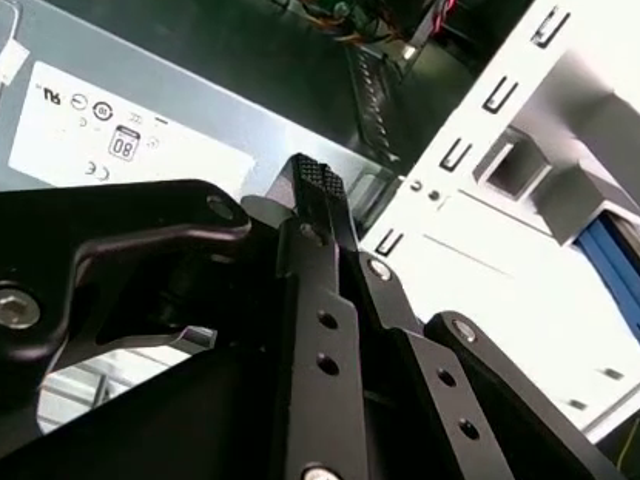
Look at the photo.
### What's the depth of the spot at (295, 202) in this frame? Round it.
The distance between the lens and the spot at (295, 202) is 0.14 m.

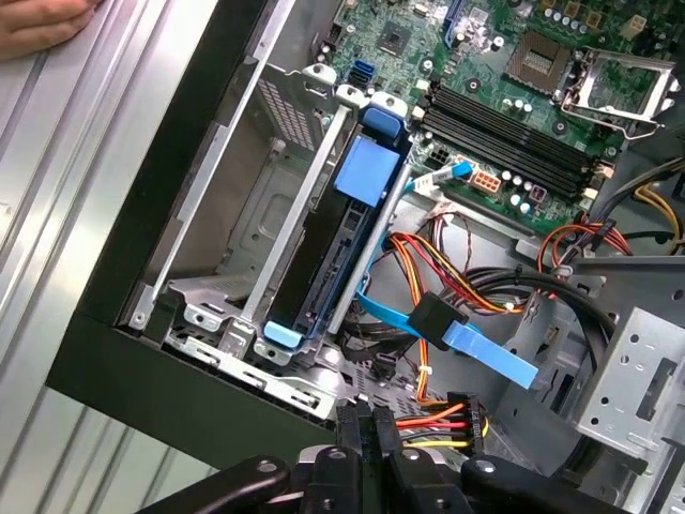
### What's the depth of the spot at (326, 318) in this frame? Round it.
The distance between the lens and the spot at (326, 318) is 0.20 m.

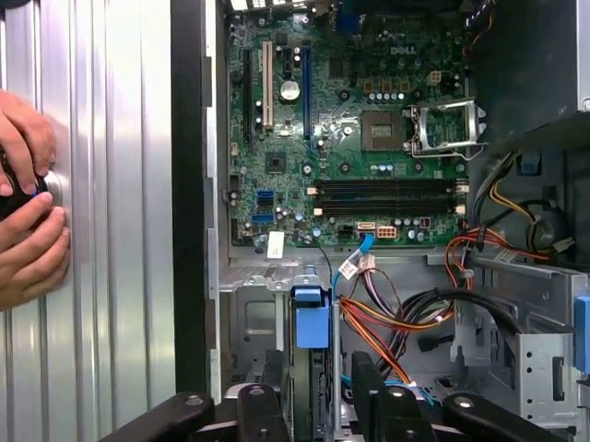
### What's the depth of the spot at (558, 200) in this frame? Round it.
The distance between the lens and the spot at (558, 200) is 0.38 m.

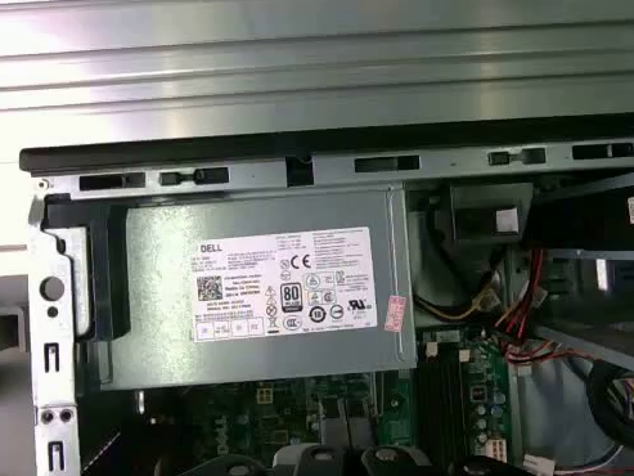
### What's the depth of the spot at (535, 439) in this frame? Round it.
The distance between the lens and the spot at (535, 439) is 0.37 m.

